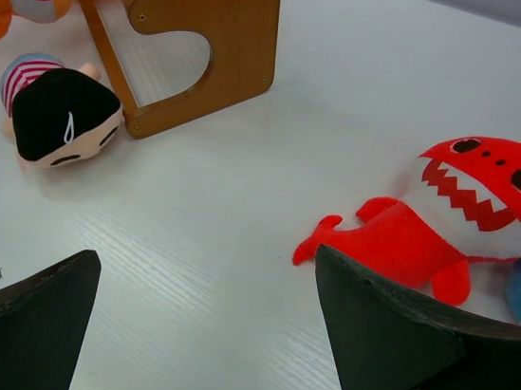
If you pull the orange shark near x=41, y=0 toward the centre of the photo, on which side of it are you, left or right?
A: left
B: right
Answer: B
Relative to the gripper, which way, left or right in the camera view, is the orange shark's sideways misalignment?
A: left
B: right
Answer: A
